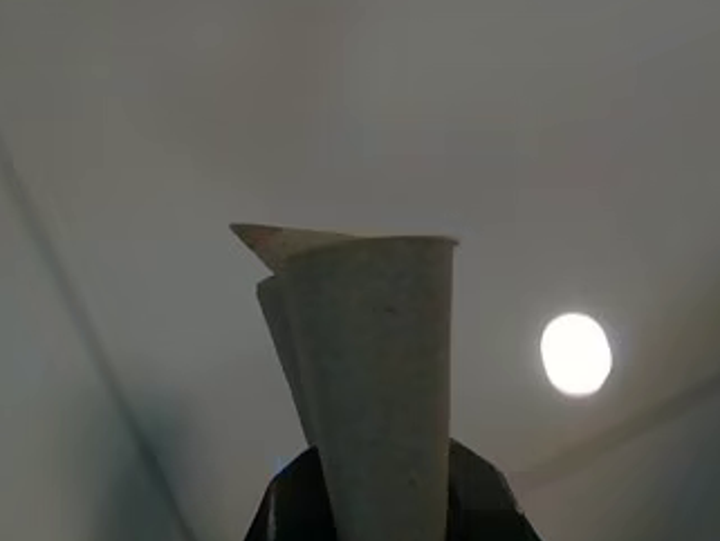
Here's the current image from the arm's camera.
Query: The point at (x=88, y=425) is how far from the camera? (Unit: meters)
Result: roughly 0.673 m
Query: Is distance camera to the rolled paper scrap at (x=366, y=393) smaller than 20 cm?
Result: yes
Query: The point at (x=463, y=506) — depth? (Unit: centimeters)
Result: roughly 8.2 cm
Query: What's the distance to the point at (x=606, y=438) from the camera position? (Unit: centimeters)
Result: roughly 67.9 cm
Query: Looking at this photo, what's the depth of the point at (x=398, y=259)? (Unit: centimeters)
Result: roughly 7.6 cm
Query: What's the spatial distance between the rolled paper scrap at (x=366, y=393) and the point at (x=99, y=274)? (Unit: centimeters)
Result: roughly 66.3 cm
